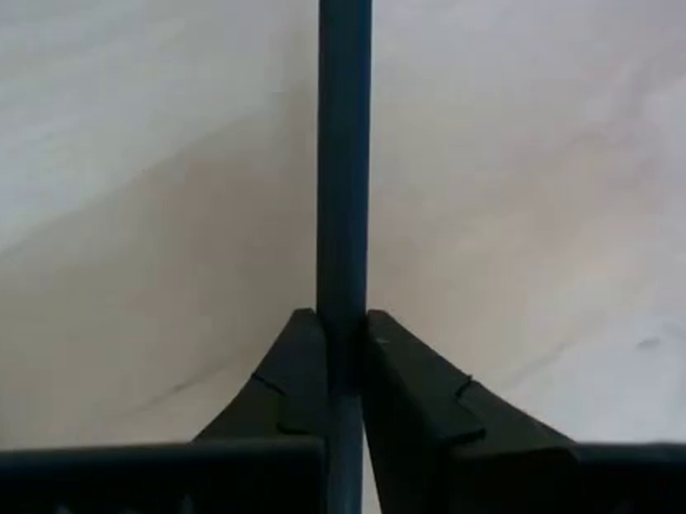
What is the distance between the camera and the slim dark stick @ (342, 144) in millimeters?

99 mm

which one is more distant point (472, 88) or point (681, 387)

point (681, 387)

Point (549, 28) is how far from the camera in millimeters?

136 mm

